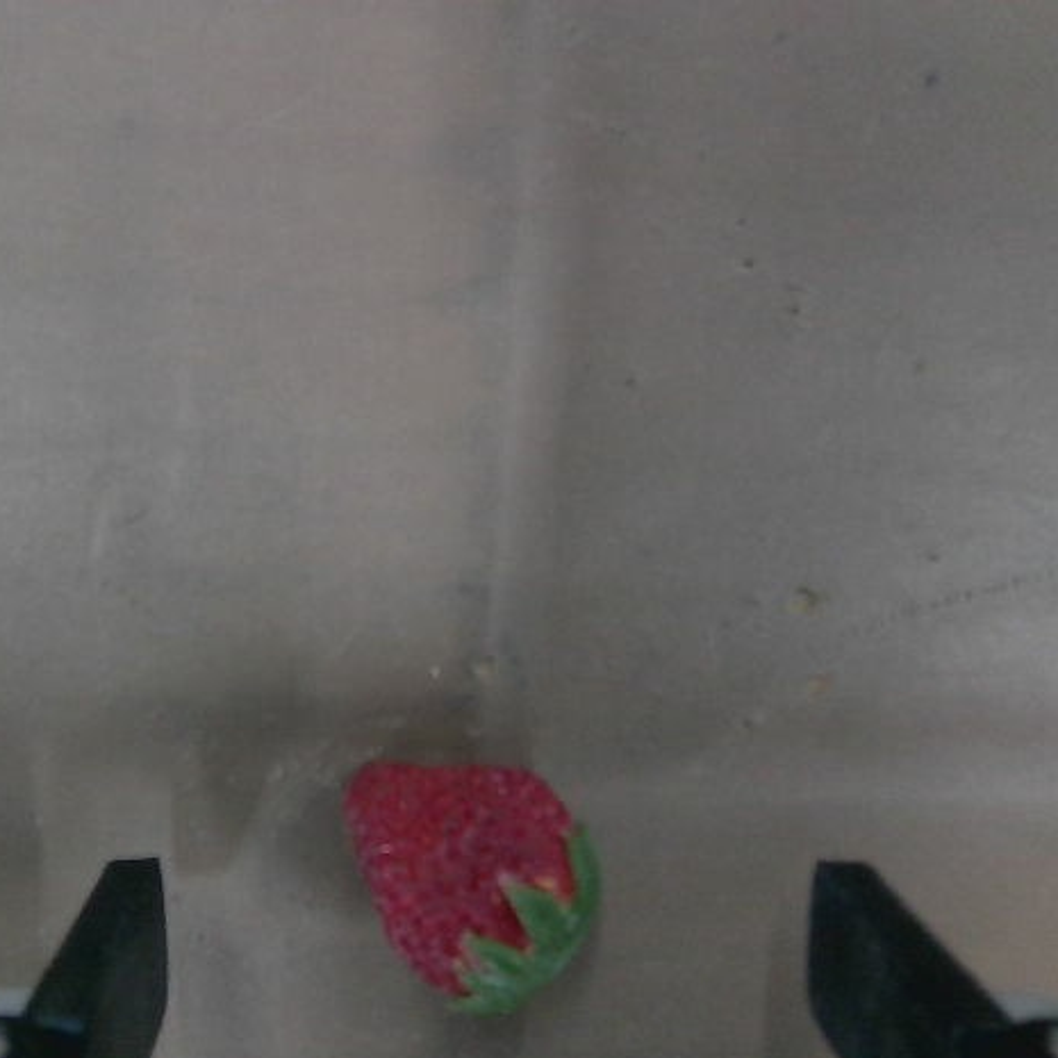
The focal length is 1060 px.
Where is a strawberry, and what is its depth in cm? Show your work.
Location: (478, 870)
Endpoints: (386, 762), (558, 971)
Apparent size = sqrt((558 - 386)^2 + (971 - 762)^2) = 271 px
True size ≈ 3.7 cm
Depth = focal length * true size / apparent size = 1060 * 3.7 / 271 = 14.5 cm
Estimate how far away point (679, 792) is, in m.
0.17
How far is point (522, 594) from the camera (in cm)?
15.8
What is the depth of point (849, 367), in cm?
15.9
